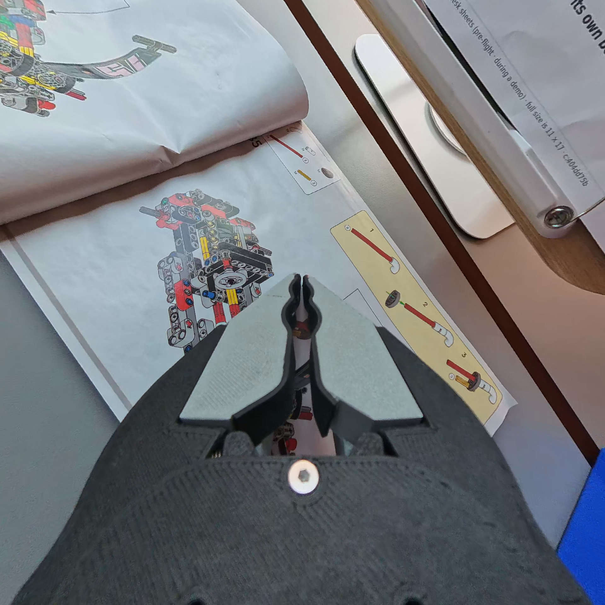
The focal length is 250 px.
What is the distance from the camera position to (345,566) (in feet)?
0.13

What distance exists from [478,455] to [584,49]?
0.20m

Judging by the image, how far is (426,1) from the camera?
140mm

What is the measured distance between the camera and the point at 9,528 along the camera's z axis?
0.315 feet

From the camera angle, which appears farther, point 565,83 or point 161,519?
point 565,83

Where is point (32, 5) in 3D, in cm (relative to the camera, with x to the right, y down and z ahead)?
(-14.2, -15.6, 13.3)

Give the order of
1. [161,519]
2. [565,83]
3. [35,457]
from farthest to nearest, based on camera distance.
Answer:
[565,83] > [35,457] > [161,519]

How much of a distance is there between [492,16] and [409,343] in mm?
184

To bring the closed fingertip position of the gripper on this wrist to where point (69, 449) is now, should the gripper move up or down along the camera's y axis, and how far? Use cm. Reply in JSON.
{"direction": "down", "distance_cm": 7.6}

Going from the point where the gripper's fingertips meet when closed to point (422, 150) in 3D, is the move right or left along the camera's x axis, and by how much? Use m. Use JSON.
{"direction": "right", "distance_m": 0.108}

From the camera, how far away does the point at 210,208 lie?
150 millimetres

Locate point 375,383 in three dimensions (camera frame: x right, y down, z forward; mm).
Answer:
(21, 24, 74)

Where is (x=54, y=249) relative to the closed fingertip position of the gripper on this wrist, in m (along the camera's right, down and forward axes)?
(-0.117, -0.011, -0.033)

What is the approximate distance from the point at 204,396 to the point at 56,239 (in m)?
0.12

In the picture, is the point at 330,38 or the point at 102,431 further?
the point at 330,38

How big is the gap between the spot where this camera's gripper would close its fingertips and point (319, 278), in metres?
0.01

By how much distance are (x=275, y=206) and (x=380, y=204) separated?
8.8 cm

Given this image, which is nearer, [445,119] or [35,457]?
[35,457]

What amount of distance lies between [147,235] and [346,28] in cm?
28.0

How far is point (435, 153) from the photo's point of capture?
0.769 ft

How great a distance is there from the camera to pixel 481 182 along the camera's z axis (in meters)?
0.25

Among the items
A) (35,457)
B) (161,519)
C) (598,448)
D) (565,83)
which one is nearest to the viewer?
(161,519)

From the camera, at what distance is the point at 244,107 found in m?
0.15

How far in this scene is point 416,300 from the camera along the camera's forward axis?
0.605 ft

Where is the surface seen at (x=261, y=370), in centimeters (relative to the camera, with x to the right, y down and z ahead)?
(-1.3, 2.1, 7.8)

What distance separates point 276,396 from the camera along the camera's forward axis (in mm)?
70

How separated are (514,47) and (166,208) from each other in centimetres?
20.4
